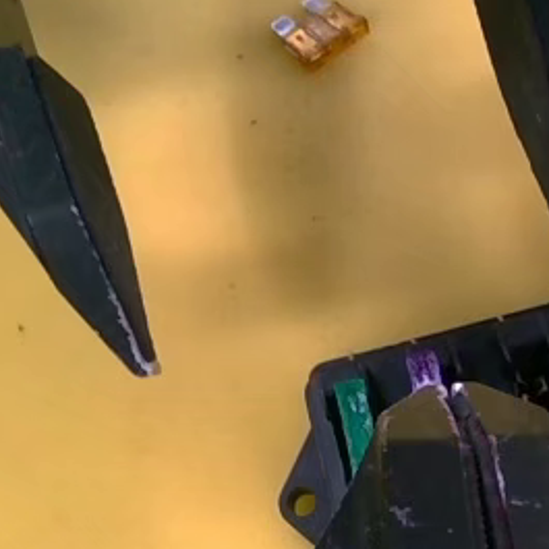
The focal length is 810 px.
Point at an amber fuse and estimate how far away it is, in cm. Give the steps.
Position in the image: (322, 36)
Edges: (291, 49), (346, 8)
Apparent size = √((346 − 291)² + (49 − 8)²) = 69 px
Real size ≈ 1.7 cm
Distance from the camera = focal length × real size ÷ apparent size = 810 × 1.7 ÷ 69 = 20.0 cm
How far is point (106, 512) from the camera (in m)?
0.156
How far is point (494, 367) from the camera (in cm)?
13.6
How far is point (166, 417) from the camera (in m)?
0.161
